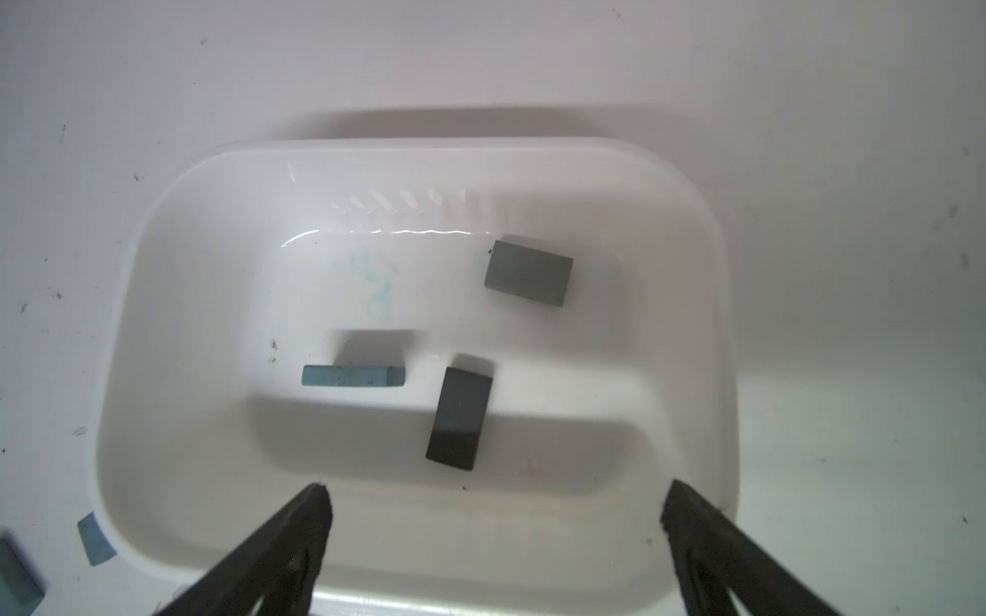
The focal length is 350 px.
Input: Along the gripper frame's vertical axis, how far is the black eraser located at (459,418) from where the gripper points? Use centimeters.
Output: down: 3.9 cm
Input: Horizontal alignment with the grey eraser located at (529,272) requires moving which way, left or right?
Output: right
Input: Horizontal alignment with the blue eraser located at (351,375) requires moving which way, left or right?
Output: left
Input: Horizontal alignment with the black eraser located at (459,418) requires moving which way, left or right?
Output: left
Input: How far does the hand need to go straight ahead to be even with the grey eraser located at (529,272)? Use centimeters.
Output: 11.4 cm
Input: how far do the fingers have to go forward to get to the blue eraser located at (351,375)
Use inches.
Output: 3.0 in
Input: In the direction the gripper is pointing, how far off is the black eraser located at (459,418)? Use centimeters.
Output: 7.1 cm
